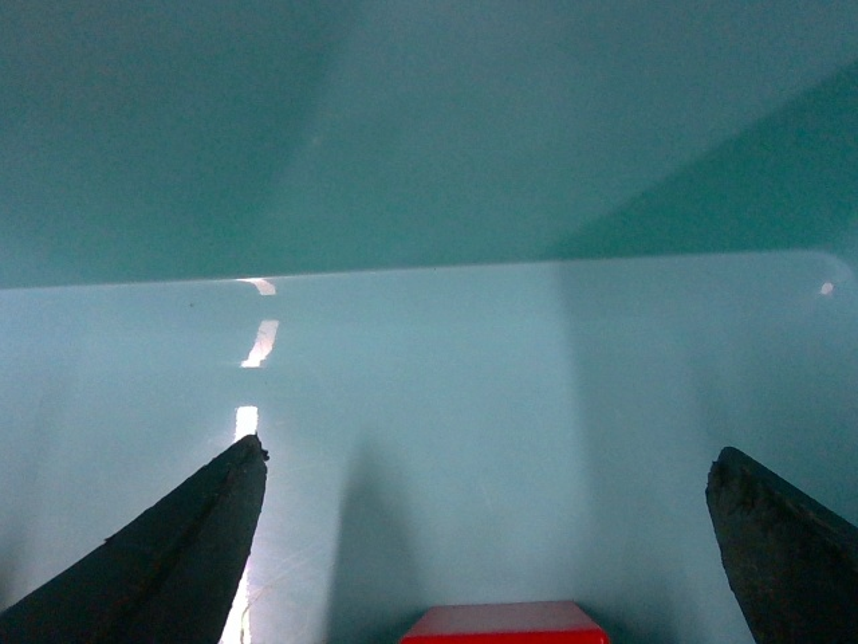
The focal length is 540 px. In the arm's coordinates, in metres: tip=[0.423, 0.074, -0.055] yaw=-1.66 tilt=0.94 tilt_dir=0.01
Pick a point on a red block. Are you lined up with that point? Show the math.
Red block: at (502, 620)
Spot straight below the gripper: (490, 473)
Gap right in the image ≈ 0.002 m
Gap up in the image ≈ -0.028 m
Image right, in the arm's axes = (cos(yaw), sin(yaw)) = (cos(-1.66), sin(-1.66)) = (-0.089, -0.996)
Image up, in the arm's axes = (-sin(yaw), cos(yaw)) = (0.996, -0.089)
Move = gap right * image right + gap up * image up = 0.002 * (-0.089, -0.996) + (-0.028) * (0.996, -0.089) = (-0.028, 0.001) m
Target = tip + move = (0.423, 0.074) + (-0.028, 0.001) = (0.395, 0.075) m
Distance to move = sqrt((-0.028)^2 + 0.001^2) = 0.028 m
Lined up (within 0.02 m)? 0.028 >= 0.02, so no
